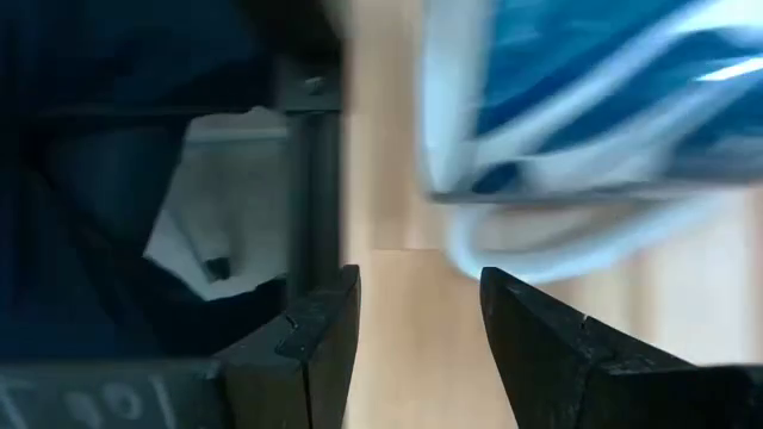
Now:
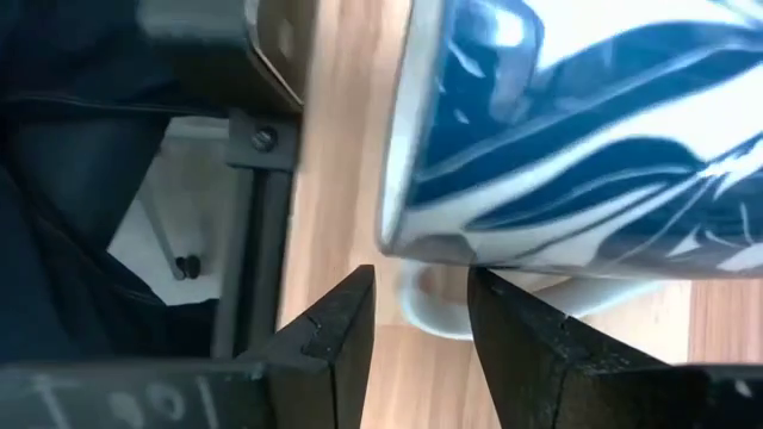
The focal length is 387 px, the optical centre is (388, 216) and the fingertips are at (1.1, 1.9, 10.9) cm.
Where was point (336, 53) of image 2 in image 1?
out of view
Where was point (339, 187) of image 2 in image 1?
[390, 125]
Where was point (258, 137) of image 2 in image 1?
[308, 81]
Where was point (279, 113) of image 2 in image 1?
[325, 52]
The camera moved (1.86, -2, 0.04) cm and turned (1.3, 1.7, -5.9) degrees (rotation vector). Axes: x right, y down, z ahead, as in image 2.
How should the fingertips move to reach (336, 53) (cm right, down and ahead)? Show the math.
Match in image 1: out of view, so can't triangulate
Estimated depth ≈ 14.8 cm
Right of the camera = (x − centre x) × depth / focal length = (336 − 388) × 14.8 / 387 = -2.0 cm
Down from the camera = (y − centre y) × depth / focal length = (53 − 216) × 14.8 / 387 = -6.2 cm
Offset = (right, down, depth) − fingertips = (-2.0, -6.2, 14.8) − (1.1, 1.9, 10.9) = (-3.1, -8.1, 3.9) cm
Would closing now pinch that exact spot? no
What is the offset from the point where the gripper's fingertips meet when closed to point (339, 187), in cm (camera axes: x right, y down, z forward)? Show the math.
Match in image 1: (390, 125)
Lens distortion: small
With the camera's turn undone = (390, 125) rotated by (-1.3, -1.7, 5.9) degrees = (387, 134)
Parallax in y = 134 − 187 = -53 px
Pixels from centre = 134 − 216 = -82 px
Depth = (focal length × move down − pixels from centre × move ahead) / parallax = (387 × (-2) − (-82) × 0.04) / (-53) = (-774 − (-3.28)) / (-53) = -770.72 / (-53) = 14.5 cm
Right of the camera = (x − centre x) × depth / focal length = (339 − 388) × 14.5 / 387 = -1.8 cm
Down from the camera = (y − centre y) × depth / focal length = (187 − 216) × 14.5 / 387 = -1.1 cm
Offset = (right, down, depth) − fingertips = (-1.8, -1.1, 14.5) − (1.1, 1.9, 10.9) = (-2.9, -3.0, 3.6) cm
Would closing now pinch that exact spot? no
